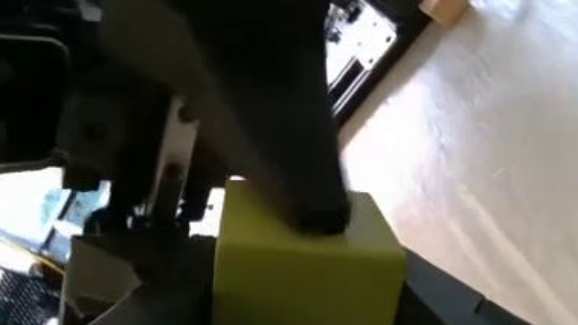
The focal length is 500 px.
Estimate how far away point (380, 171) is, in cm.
49.9
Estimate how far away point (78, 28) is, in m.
0.16
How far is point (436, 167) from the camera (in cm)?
42.9
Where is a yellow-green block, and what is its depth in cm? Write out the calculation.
Position in the image: (305, 289)
Edge pixels: (213, 282), (397, 300)
Span in the image = √((397 - 213)² + (300 - 282)²) = 185 px
Real span ≈ 3.0 cm
Depth = focal length · real span / span in the image = 500 · 3.0 / 185 = 8.1 cm
